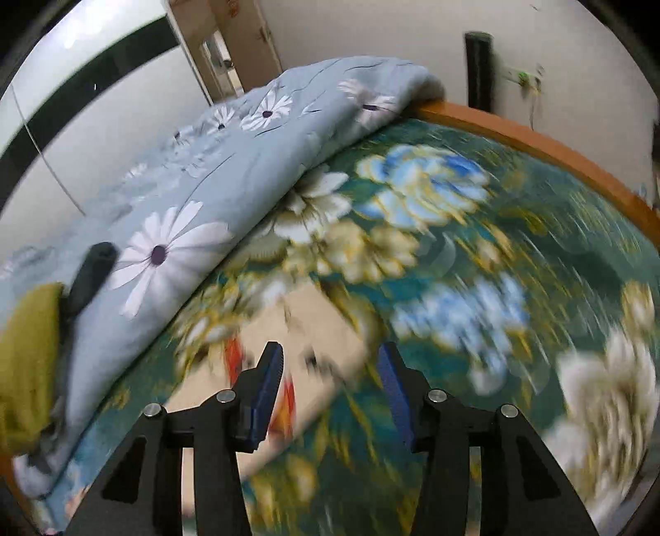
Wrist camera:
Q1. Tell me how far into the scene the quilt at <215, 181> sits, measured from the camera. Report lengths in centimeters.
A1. Approx. 33.6cm

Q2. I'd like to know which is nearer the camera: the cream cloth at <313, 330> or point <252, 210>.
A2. The cream cloth at <313, 330>

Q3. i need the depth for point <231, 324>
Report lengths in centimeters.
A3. Approx. 26.5cm

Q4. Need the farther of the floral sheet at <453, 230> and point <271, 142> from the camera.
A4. Point <271, 142>

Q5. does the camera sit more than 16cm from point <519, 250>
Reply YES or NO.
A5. YES

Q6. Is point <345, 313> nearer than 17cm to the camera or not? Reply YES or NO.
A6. NO

